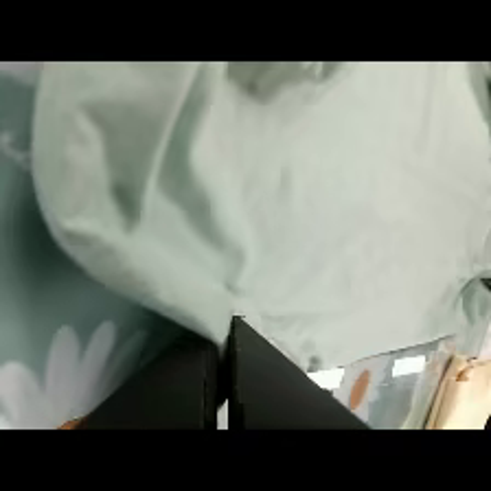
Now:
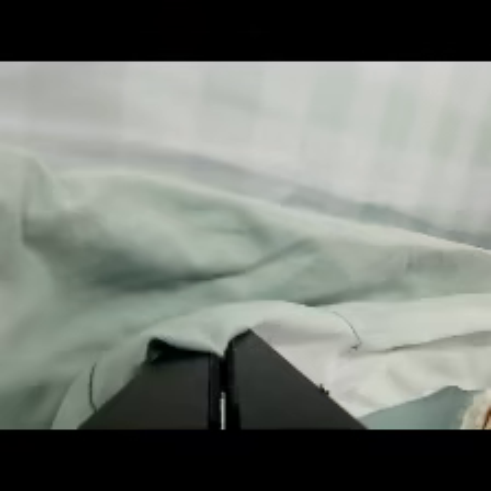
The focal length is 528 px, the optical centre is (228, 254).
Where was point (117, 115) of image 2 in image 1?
out of view
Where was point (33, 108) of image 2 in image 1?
out of view
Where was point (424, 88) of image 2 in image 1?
out of view
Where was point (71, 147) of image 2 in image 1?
out of view
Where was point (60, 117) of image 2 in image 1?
out of view
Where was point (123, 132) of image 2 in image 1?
out of view
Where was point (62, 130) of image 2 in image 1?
out of view
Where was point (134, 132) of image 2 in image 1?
out of view
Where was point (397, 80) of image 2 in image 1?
out of view
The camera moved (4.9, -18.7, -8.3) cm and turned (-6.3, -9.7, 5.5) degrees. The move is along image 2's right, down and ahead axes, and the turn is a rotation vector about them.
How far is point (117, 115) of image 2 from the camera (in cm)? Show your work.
Same point in image 1: out of view, so can't triangulate
Depth ≈ 22.0 cm
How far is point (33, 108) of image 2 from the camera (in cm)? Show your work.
Same point in image 1: out of view, so can't triangulate
Depth ≈ 19.7 cm
